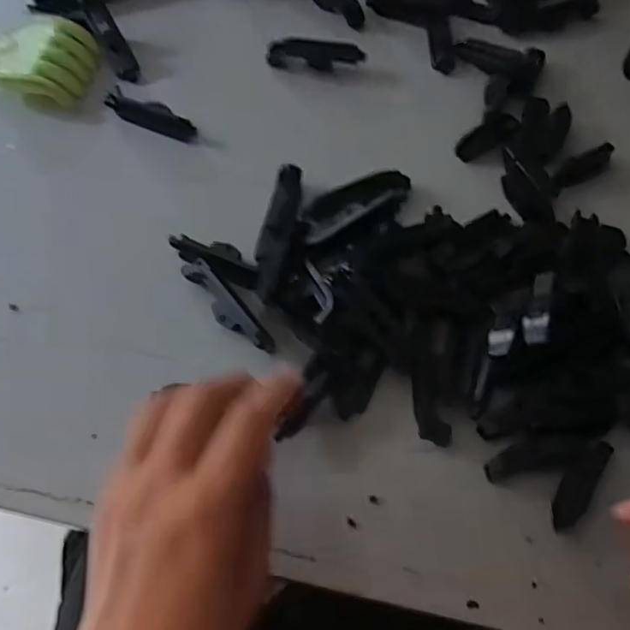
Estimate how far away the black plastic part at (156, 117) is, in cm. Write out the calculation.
Endpoints: (105, 97), (197, 135)
Physical size ≈ 7.1 cm
Apparent size = sqrt((197 - 105)^2 + (135 - 97)^2) = 100 px
Focal length ≈ 610 px
Depth = focal length * physical size / apparent size = 610 * 7.1 / 100 = 43.3 cm
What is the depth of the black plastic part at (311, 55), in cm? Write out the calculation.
Endpoints: (267, 51), (365, 58)
Physical size ≈ 7.5 cm
Apparent size = sqrt((365 - 267)^2 + (58 - 51)^2) = 98 px
Depth = focal length * physical size / apparent size = 610 * 7.5 / 98 = 46.7 cm
